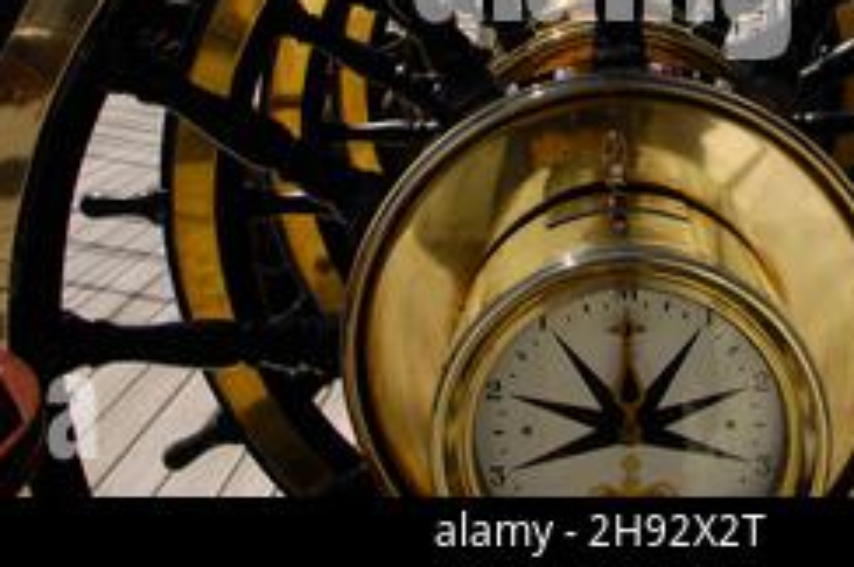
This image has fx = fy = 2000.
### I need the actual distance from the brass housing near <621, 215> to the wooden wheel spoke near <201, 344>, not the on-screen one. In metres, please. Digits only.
0.44

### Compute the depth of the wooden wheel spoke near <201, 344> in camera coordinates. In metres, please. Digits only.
1.89

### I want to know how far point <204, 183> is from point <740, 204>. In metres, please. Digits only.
0.92

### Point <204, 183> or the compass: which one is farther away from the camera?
point <204, 183>

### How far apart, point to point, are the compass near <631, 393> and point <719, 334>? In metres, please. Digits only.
0.09

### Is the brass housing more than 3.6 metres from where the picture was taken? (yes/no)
no

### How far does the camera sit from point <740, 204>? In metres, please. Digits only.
1.79

